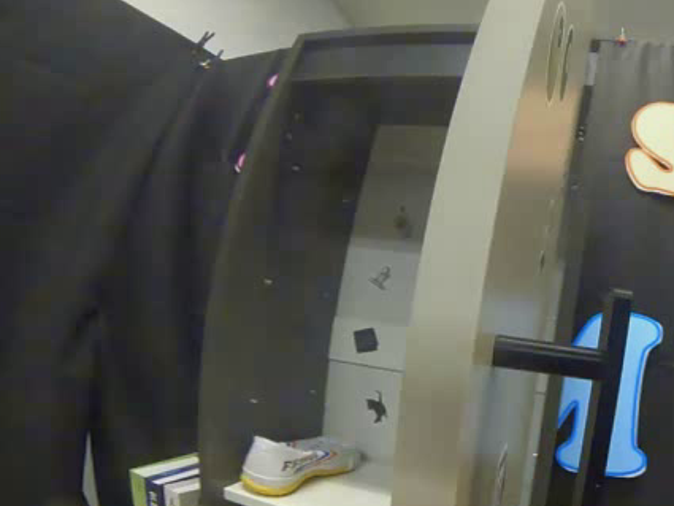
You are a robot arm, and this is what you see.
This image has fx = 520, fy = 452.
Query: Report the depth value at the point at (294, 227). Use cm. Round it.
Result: 71cm.
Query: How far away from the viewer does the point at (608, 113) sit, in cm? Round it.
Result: 87cm.
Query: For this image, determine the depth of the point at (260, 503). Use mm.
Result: 534mm.
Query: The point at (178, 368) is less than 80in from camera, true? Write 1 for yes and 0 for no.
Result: 1
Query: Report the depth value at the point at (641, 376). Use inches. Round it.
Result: 28in.
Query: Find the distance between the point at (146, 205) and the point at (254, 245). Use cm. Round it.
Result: 80cm.
